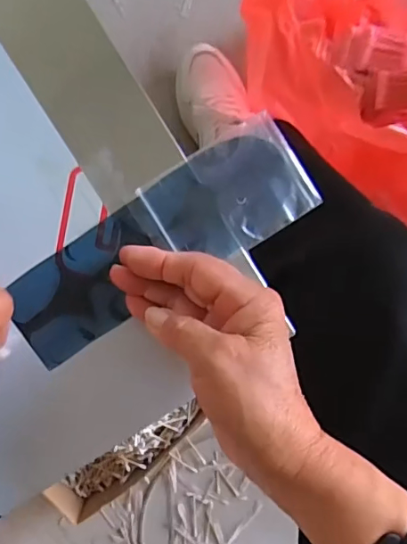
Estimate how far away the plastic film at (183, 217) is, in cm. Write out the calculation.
Edges: (34, 354), (301, 165)
Physical size ≈ 20.6 cm
Size in the image = sqrt((301 - 34)^2 + (354 - 165)^2) = 327 px
Focal length ≈ 500 px
Distance from the camera = focal length * physical size / size in the image = 500 * 20.6 / 327 = 31.5 cm
